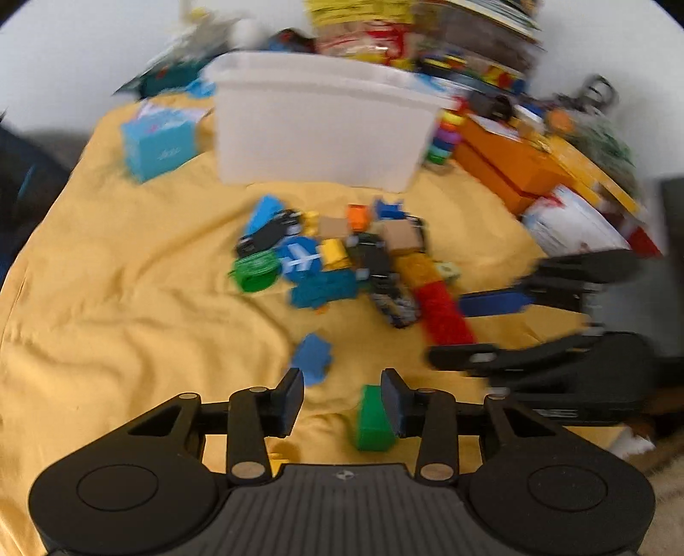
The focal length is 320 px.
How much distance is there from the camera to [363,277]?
24.3cm

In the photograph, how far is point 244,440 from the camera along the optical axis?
0.070 meters

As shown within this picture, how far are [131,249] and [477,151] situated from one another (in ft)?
1.737

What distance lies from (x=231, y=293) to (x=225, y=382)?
78mm

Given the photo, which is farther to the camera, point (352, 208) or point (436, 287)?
point (352, 208)

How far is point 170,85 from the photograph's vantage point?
0.472 m

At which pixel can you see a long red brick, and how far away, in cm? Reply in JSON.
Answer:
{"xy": [444, 312], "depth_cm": 25.0}

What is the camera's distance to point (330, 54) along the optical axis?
56.1cm

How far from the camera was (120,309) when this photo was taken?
21.0 cm

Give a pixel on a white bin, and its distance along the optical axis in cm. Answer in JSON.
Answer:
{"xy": [321, 128], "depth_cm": 30.6}

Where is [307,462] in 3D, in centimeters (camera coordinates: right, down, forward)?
(-2.1, 10.0, 17.9)

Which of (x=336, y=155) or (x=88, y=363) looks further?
(x=336, y=155)

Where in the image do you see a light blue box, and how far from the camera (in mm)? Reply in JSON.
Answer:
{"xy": [160, 143], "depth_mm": 311}

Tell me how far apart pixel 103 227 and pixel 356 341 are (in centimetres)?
27.5

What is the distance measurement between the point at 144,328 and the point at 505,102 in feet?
2.363

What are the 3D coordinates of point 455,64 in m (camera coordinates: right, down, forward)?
(0.256, -0.533, 0.537)

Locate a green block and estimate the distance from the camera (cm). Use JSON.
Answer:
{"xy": [374, 421], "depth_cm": 17.6}

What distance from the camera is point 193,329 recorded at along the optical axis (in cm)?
20.9

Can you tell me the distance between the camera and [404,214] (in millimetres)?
348

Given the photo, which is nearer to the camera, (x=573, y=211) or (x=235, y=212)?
(x=235, y=212)

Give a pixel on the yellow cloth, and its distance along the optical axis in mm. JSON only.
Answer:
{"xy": [128, 278], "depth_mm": 227}

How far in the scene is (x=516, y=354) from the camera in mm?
148

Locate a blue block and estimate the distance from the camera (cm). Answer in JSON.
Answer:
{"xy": [314, 357], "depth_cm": 21.4}
